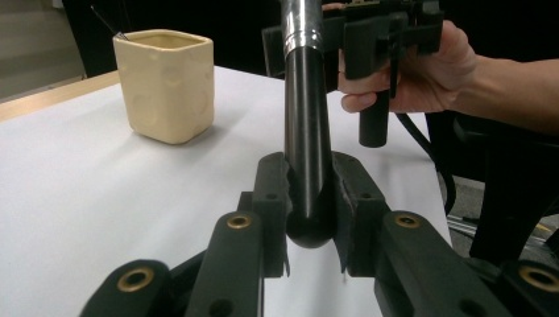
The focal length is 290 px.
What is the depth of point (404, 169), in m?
0.345
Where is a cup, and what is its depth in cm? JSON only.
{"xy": [164, 56], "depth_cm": 26.9}
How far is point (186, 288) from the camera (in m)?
0.062
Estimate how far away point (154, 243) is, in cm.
21.4
